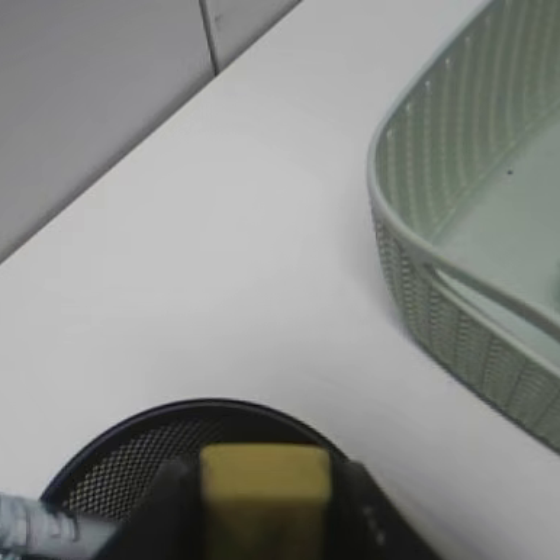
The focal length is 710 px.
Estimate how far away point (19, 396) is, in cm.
27.3
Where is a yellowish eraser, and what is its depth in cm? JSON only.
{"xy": [264, 492], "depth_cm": 10.8}
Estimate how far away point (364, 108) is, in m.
0.318
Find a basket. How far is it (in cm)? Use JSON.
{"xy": [552, 129], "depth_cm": 29.4}
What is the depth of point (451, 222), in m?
0.277
